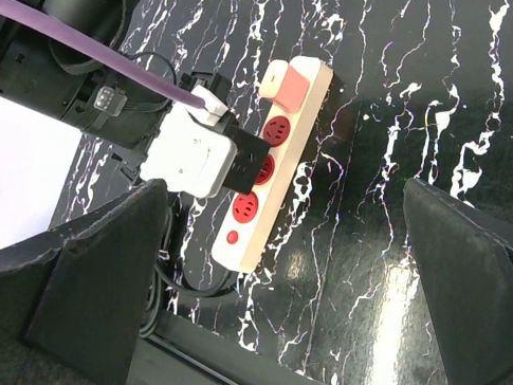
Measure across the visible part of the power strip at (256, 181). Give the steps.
Physical span: about 24.6 cm
Edge pixels: (223, 266), (306, 57)
Apparent span = sqrt((306 - 223)^2 + (266 - 57)^2) = 225 px
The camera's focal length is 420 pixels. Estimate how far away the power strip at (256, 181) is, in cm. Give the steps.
Distance from the camera = focal length * physical span / apparent span = 420 * 24.6 / 225 = 45.9 cm
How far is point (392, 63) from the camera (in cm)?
43.9
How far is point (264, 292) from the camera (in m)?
0.44
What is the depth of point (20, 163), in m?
0.77
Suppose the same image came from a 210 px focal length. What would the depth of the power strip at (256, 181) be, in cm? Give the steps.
Distance from the camera = focal length * physical span / apparent span = 210 * 24.6 / 225 = 23.0 cm
